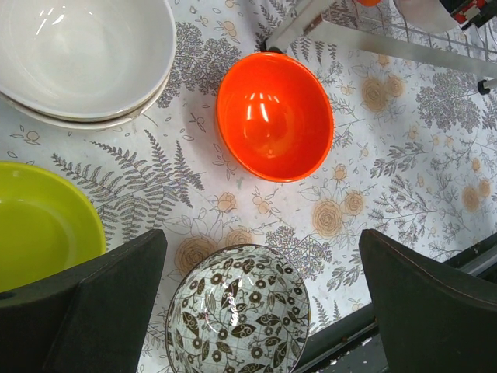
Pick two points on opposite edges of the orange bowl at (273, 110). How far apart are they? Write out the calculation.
Physical size: about 11.0 cm
Edges: (238, 61), (312, 172)
Apparent size = sqrt((312 - 238)^2 + (172 - 61)^2) = 133 px
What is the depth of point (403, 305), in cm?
10.3
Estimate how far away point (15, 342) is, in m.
0.060
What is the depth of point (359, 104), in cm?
40.2
